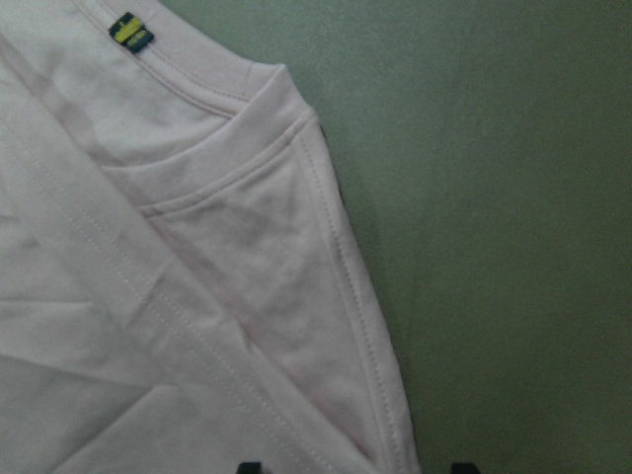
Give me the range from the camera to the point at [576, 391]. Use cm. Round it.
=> 15 centimeters
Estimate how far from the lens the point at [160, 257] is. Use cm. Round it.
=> 17 centimeters
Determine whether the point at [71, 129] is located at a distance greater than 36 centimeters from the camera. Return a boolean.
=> false
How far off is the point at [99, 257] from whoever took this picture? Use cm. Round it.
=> 17 centimeters
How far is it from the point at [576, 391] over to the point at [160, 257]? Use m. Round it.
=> 0.15 meters
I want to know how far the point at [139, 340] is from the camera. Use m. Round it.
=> 0.17 meters
